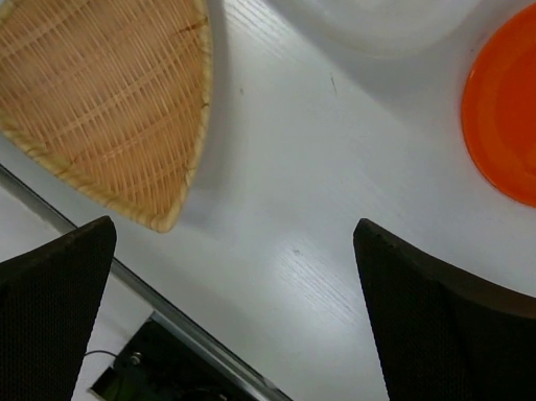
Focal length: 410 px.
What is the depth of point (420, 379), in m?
0.091
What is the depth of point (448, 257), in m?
0.325
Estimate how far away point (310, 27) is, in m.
0.307
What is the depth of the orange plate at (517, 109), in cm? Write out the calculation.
Actual size ≈ 12.9 cm
Opposite edges: (518, 14), (518, 201)
Apparent size = 201 − 14 = 187 px
Distance = focal length × actual size / apparent size = 410 × 12.9 / 187 = 28.3 cm
